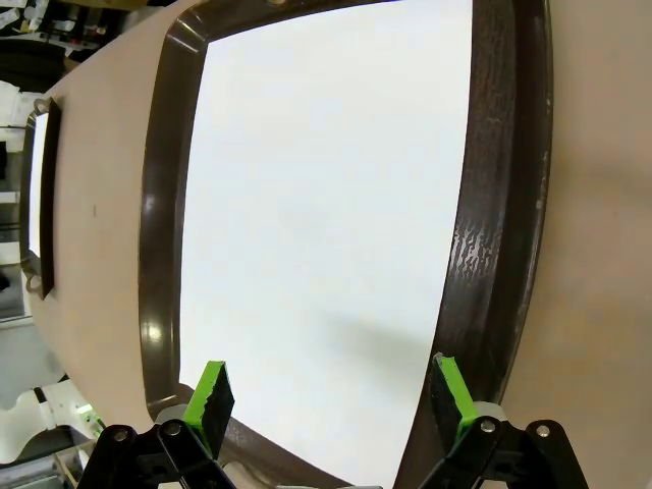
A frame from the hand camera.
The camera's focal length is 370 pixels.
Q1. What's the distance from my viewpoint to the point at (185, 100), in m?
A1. Looks like 0.288 metres.

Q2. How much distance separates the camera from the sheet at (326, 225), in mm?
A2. I'd estimate 226 millimetres.

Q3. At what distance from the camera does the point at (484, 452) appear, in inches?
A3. 3.0 inches, roughly.

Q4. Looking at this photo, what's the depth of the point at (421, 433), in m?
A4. Depth: 0.197 metres.

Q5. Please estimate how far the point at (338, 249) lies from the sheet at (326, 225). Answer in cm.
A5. My estimate is 1.6 centimetres.

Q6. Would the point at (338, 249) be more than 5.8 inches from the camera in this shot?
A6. yes

